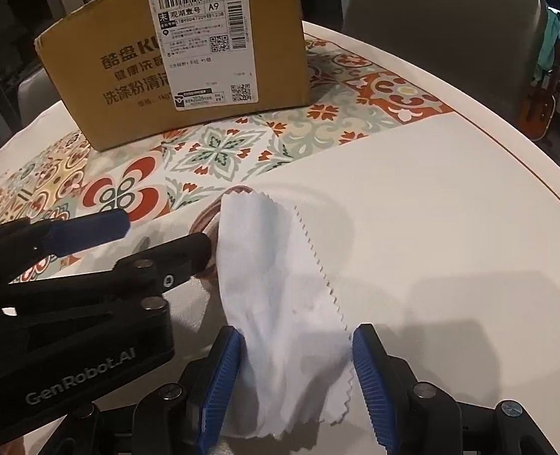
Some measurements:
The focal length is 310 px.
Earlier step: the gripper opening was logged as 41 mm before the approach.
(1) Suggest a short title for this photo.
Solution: Gripper at work on a tabletop
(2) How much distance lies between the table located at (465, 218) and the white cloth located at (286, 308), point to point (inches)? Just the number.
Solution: 4.4
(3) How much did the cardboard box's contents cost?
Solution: Can't tell from the photo.
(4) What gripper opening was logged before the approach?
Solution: The logged gripper opening was 41 mm.
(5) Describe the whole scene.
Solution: A black gripper reaches over a pale table decorated with a colourful floral pattern. A crumpled white piece of cloth or tissue with zigzag edges lies between its fingers, partly covering a brownish ring-shaped item. A brown cardboard box with a white shipping label stands at the back.
